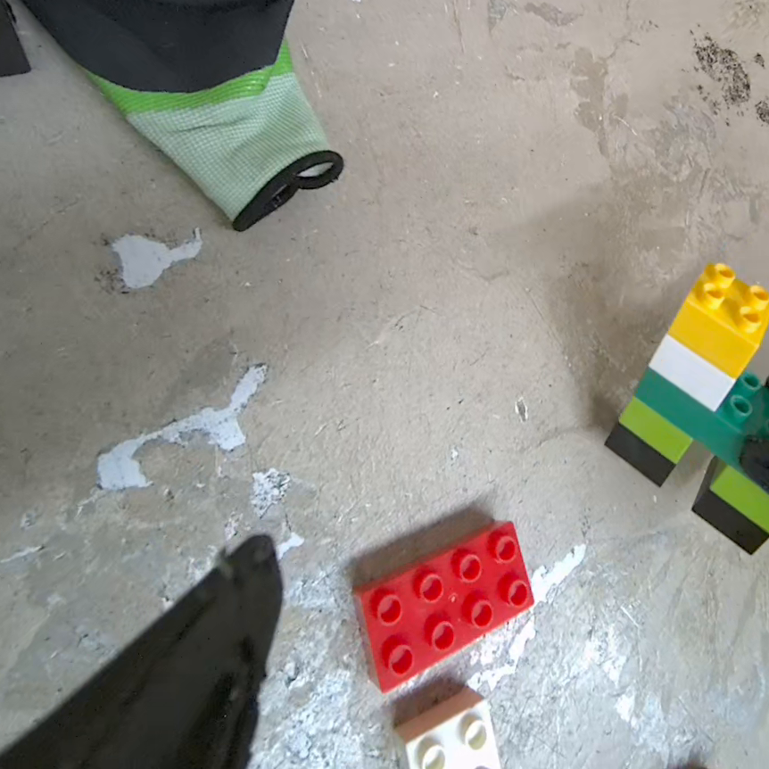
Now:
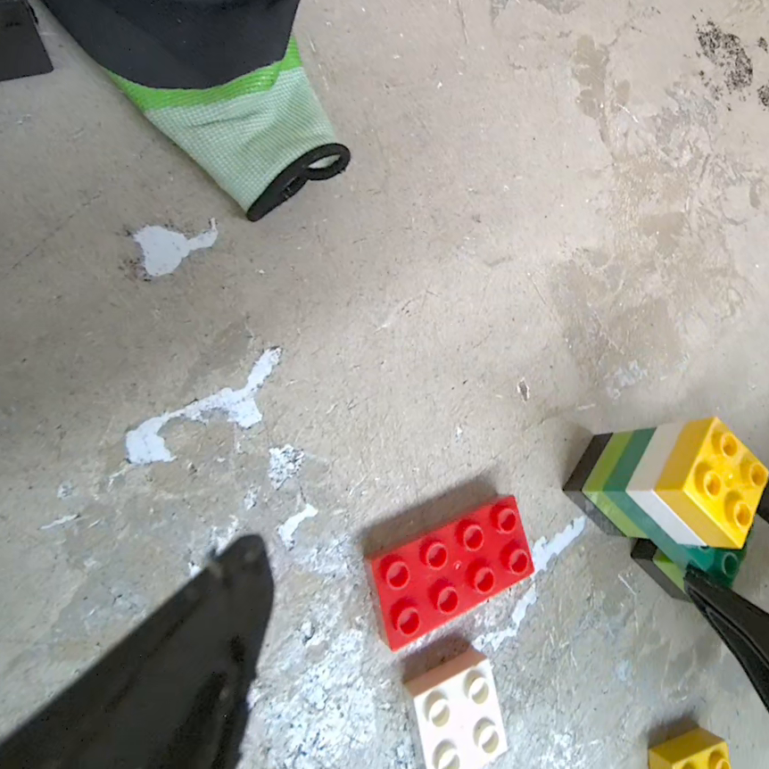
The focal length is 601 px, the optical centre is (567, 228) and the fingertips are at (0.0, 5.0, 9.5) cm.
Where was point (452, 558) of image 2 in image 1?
[448, 590]
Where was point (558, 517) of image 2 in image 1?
[558, 545]
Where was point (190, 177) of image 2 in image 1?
[174, 185]
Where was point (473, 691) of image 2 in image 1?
[469, 736]
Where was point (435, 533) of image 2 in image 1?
[430, 564]
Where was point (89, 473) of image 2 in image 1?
[56, 500]
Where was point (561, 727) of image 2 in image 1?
out of view
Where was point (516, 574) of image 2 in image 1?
[514, 607]
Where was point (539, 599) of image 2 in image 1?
[538, 633]
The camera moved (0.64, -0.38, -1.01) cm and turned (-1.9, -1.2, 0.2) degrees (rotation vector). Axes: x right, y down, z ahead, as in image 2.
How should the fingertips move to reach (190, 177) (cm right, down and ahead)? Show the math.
Match in image 1: (174, 185)
Lens distortion: small, but non-square pixels can throw off triangulation
Depth ≈ 26.4 cm
Right of the camera = (x - centre x) * depth / focal length = (190 - 567) * 26.4 / 601 = -16.6 cm
Down from the camera = (y - centre y) * depth / focal length = (177 - 228) * 26.4 / 601 = -2.2 cm
From the fingertips = (right, down, depth) - fingertips = (-16.6, -2.2, 26.4) - (0.0, 5.0, 9.5) = (-16.6, -7.2, 16.9) cm
Between the fingers? no
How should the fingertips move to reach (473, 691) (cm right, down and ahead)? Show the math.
Match in image 1: (469, 736)
Lens distortion: small
Corrected for the turn = (469, 736) rotated by (1.9, 1.2, -0.2) degrees = (486, 702)
Parallax in x = 486 - 473 = 13 px
Pixels from centre = 486 - 567 = -81 px
Depth = (focal length * move right - pixels from centre * move ahead) / parallax = (601 * 0.64 - (-81) * (-1.01)) / 13 = (384.64 - 81.81) / 13 = 302.83 / 13 = 23.3 cm
Right of the camera ≈ -3.7 cm
Down from the camera ≈ 16.8 cm
From the fingertips = (right, down, depth) - fingertips = (-3.7, 16.8, 23.3) - (0.0, 5.0, 9.5) = (-3.7, 11.8, 13.8) cm
Between the fingers? no
